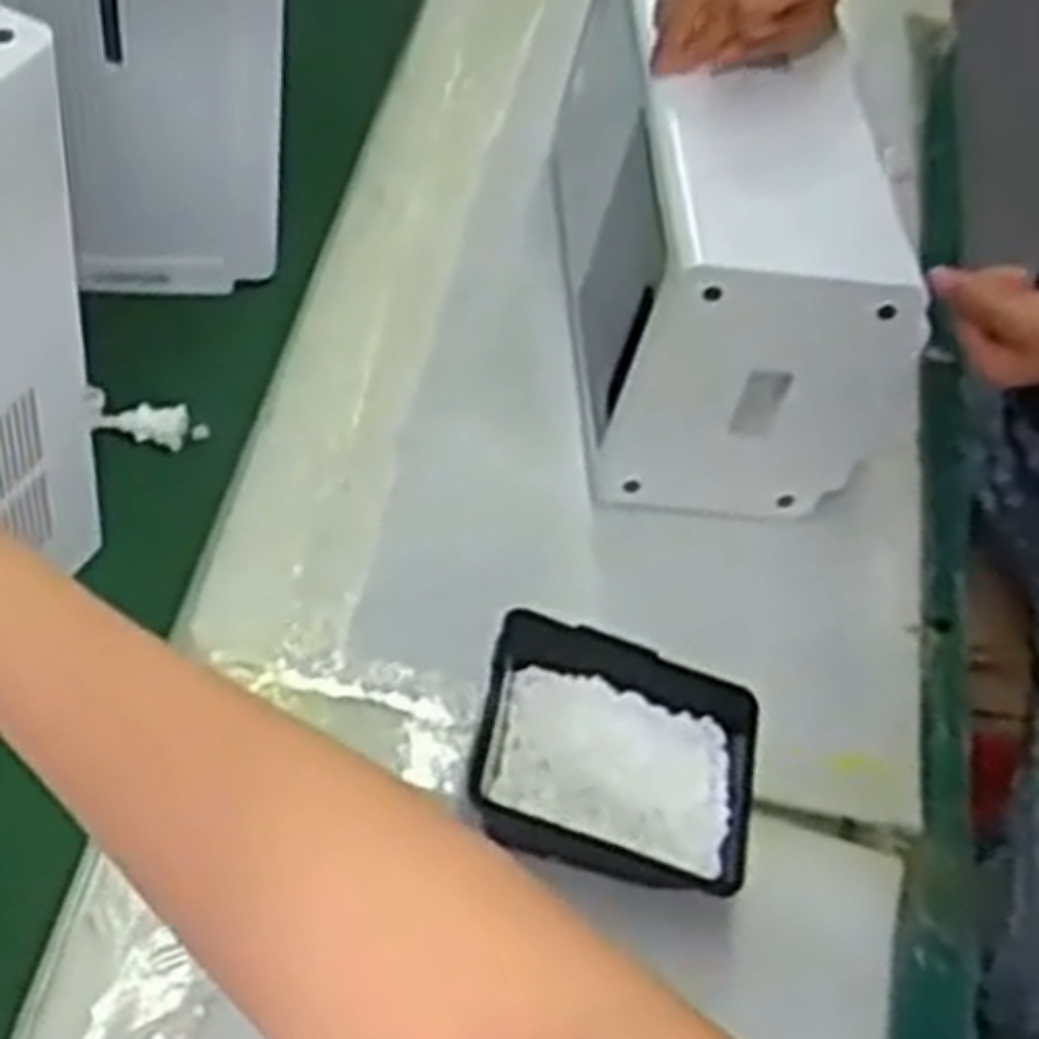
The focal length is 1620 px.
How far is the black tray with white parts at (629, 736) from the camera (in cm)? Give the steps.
Endpoints: (475, 732), (752, 807)
Actual span ≈ 14.5 cm
Apparent span = sqrt((752 - 475)^2 + (807 - 732)^2) = 287 px
Distance = focal length * actual span / apparent span = 1620 * 14.5 / 287 = 81.8 cm
